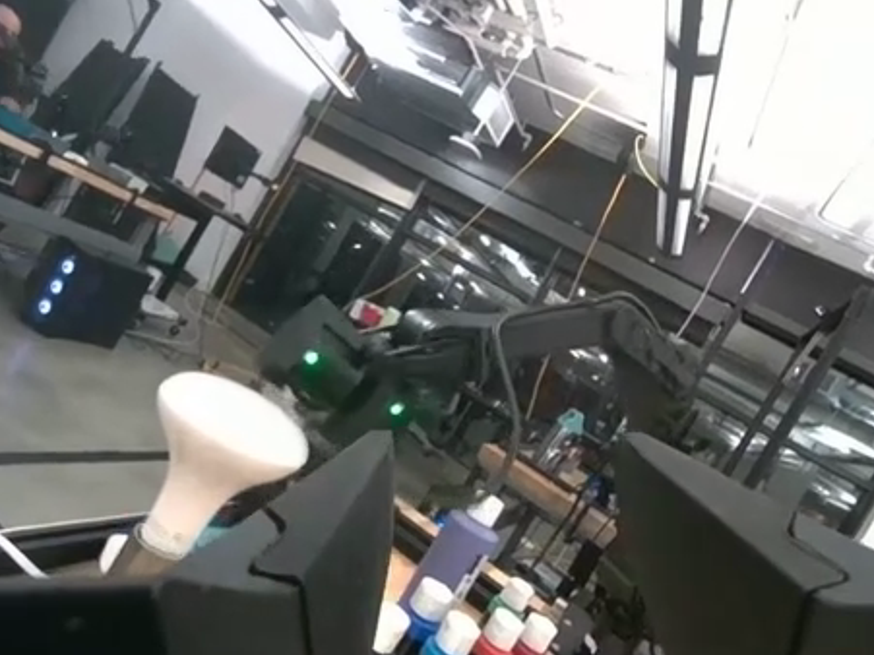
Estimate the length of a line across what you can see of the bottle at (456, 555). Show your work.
Physical size ≈ 4.2 cm
Edge pixels: (433, 541), (474, 567)
Size in pixels = √((474 - 433)² + (567 - 541)²) = 49 px
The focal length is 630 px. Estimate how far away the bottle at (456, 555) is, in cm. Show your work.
Depth = focal length × physical size / size in pixels = 630 × 4.2 / 49 = 54.0 cm
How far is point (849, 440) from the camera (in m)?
4.428
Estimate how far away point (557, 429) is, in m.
2.374
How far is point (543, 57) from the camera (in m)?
4.472
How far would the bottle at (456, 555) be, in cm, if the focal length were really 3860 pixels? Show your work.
Depth = focal length × physical size / size in pixels = 3860 × 4.2 / 49 = 330.9 cm
